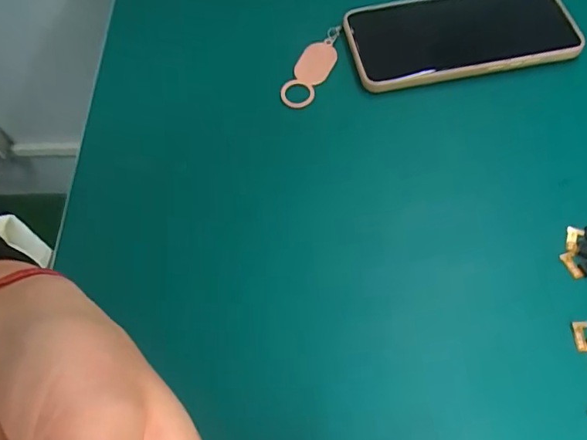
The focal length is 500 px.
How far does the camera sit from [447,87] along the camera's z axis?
34.8cm

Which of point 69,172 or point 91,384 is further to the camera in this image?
point 69,172

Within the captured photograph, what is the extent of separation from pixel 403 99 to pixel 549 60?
4.21 inches

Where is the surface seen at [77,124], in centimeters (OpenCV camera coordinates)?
(-38.1, -16.9, 92.0)

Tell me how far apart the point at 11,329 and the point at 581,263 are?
0.284 metres

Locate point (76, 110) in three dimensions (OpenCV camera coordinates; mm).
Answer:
(-371, -189, 893)

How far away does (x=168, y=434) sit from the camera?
144mm

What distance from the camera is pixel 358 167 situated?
15.84 inches

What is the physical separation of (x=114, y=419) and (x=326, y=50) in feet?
0.999

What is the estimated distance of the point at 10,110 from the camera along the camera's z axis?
0.949 m

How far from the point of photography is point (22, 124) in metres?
0.965

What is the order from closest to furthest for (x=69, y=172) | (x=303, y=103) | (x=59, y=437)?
(x=59, y=437) → (x=303, y=103) → (x=69, y=172)

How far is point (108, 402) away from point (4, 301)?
3.64 inches

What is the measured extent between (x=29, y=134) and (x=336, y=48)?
805mm

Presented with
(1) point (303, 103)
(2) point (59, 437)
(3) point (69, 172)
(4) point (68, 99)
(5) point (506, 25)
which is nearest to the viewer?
(2) point (59, 437)

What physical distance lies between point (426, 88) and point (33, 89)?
0.776 meters

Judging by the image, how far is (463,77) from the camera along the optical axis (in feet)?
1.135

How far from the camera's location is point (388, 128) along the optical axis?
0.369m

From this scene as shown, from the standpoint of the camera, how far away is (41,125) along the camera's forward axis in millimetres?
952

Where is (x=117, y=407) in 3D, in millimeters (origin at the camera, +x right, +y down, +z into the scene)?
(-44, 47, 127)

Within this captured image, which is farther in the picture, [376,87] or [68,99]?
[68,99]

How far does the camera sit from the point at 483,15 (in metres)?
0.417

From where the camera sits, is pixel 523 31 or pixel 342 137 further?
pixel 523 31
